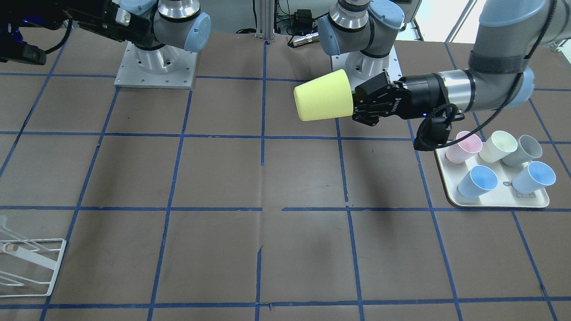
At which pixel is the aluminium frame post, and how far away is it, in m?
(265, 9), 1.092 m
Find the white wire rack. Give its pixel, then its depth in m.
(29, 267), 0.744 m
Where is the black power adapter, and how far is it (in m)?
(303, 18), 2.286 m
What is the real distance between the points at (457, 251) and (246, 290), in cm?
55.8
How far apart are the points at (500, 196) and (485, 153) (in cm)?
13.3
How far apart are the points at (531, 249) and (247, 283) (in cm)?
75.4
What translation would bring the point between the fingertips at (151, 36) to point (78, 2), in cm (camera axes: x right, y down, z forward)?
-4.3, -0.2, -9.4
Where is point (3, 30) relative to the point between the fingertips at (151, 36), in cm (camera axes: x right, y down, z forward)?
-15.5, 2.0, -6.7
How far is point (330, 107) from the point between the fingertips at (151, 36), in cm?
28.7
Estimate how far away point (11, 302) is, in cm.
70.7
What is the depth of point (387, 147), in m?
0.973
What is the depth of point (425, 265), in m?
0.797
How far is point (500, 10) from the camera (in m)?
0.452
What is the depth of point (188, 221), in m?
0.829
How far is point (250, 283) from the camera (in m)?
0.753
